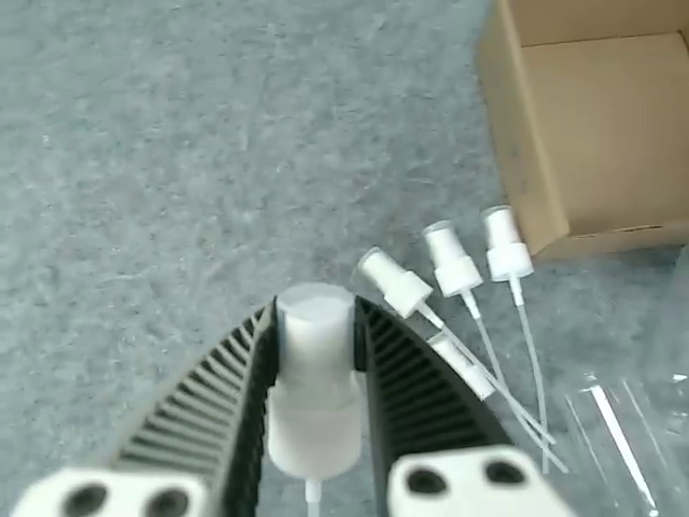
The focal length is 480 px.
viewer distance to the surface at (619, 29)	15 inches
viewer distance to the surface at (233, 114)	14 inches
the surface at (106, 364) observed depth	12 inches
